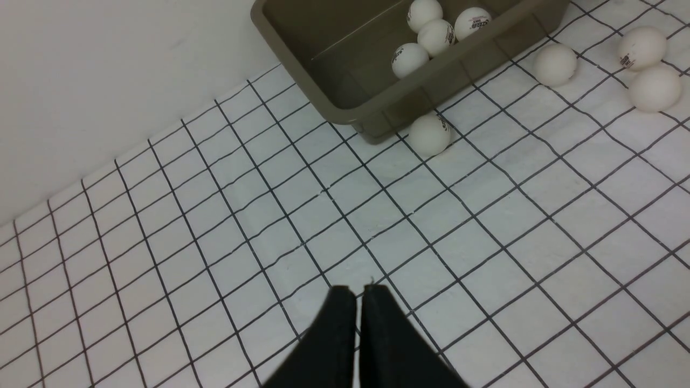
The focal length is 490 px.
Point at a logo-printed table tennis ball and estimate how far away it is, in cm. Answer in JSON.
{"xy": [643, 44], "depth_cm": 43.5}
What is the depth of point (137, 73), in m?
0.536
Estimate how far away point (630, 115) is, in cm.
44.3
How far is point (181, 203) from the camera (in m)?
0.539
